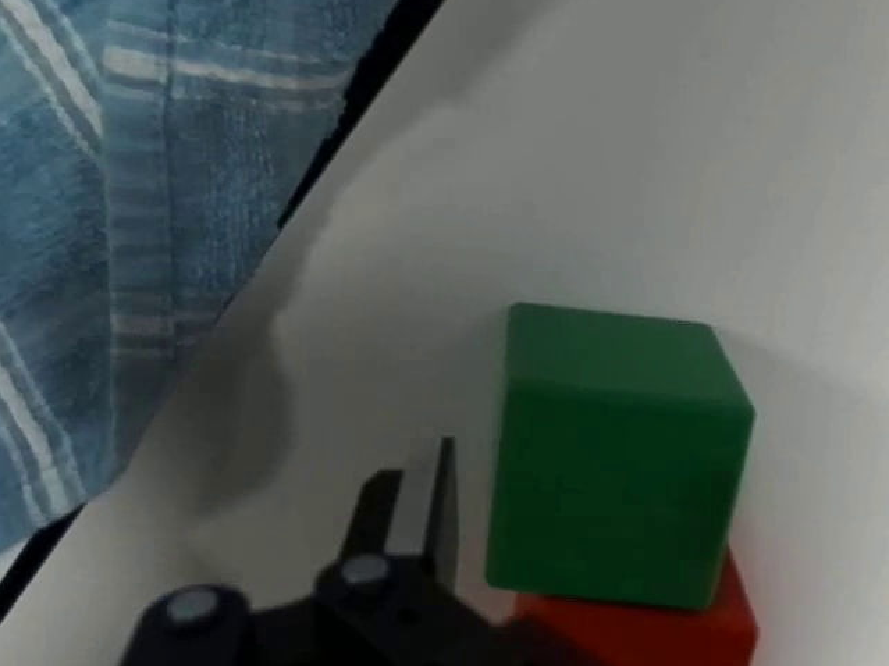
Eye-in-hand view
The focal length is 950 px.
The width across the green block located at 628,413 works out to 4.9 centimetres.
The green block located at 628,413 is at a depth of 18.6 centimetres.
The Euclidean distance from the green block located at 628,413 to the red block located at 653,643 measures 5.6 centimetres.
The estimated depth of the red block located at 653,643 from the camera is 20.6 centimetres.
